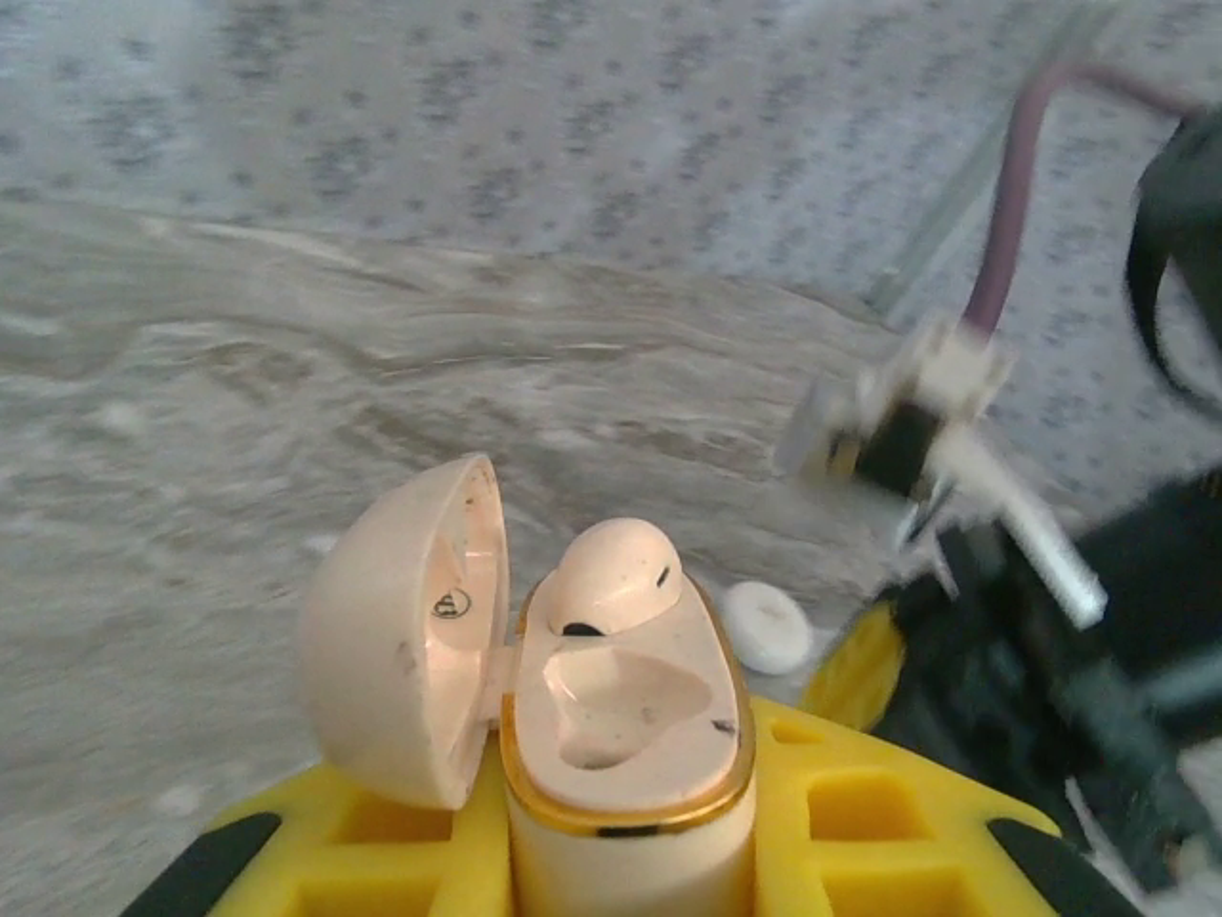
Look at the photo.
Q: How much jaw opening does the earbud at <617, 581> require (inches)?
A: 0.6 inches
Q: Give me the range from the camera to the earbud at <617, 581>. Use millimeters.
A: 81 millimeters
